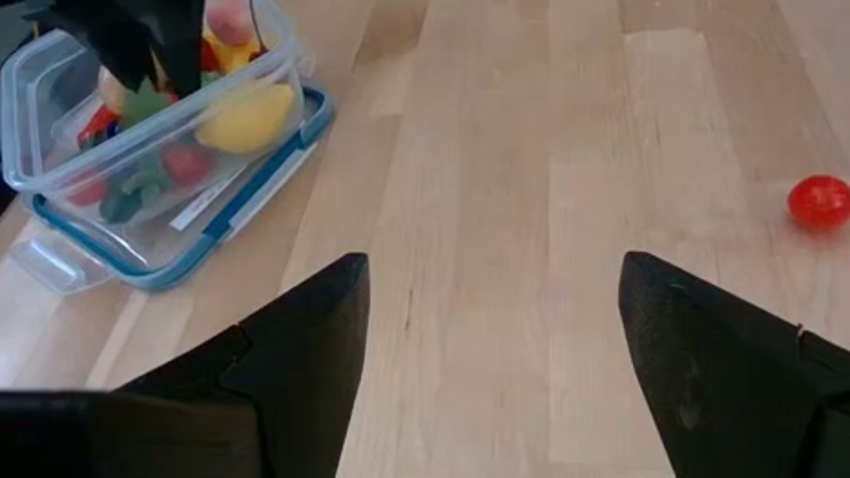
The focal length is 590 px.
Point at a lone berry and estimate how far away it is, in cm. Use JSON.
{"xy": [823, 203], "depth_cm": 24.7}
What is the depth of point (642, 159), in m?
0.306
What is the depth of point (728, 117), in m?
0.310
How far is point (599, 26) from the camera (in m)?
0.388
